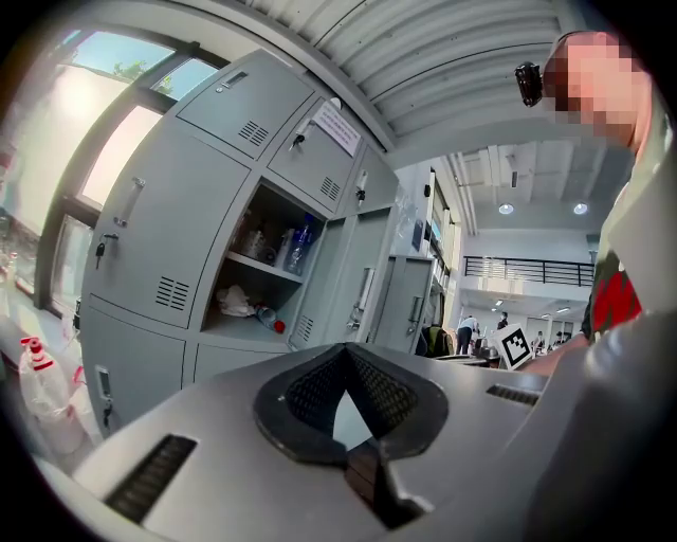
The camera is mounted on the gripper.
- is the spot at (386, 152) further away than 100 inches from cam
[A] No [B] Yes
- [A] No
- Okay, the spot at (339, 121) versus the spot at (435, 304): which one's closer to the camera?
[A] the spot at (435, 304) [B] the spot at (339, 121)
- [B] the spot at (339, 121)
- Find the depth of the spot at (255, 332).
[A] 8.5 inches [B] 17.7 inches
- [B] 17.7 inches
